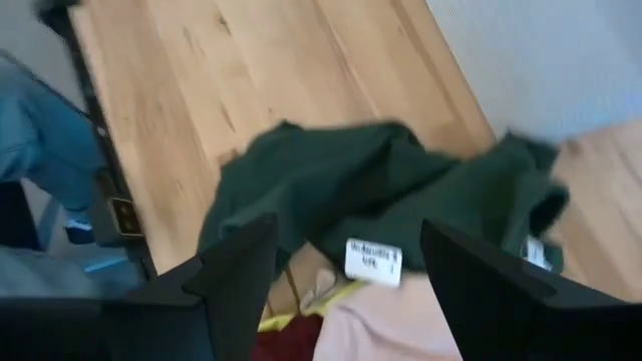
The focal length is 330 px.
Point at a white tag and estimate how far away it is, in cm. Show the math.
Location: (373, 258)
Edges: (345, 257), (401, 268)
Size in the image = √((401 − 345)² + (268 − 257)²) = 57 px
Physical size ≈ 5.0 cm
Distance from the camera = focal length × physical size / size in the image = 330 × 5.0 / 57 = 28.9 cm
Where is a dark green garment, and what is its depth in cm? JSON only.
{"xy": [371, 191], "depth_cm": 33.8}
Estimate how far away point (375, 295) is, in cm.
28.6
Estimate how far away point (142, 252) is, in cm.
36.0
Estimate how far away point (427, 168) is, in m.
0.33
